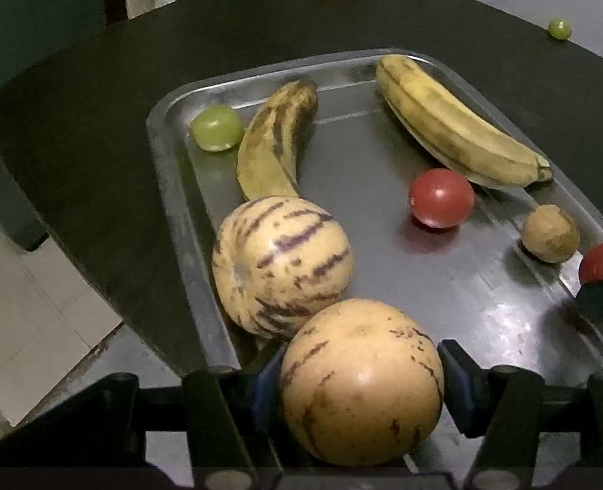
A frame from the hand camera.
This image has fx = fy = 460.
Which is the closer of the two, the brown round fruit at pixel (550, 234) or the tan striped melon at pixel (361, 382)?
The tan striped melon
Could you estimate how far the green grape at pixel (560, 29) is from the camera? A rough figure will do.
375 millimeters
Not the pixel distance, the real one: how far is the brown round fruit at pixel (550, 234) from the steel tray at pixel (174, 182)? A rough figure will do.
181 millimeters
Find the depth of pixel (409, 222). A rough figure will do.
221 millimeters
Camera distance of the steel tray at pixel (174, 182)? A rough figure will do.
215 millimeters
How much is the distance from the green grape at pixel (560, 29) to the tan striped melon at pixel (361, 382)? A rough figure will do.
444 millimeters
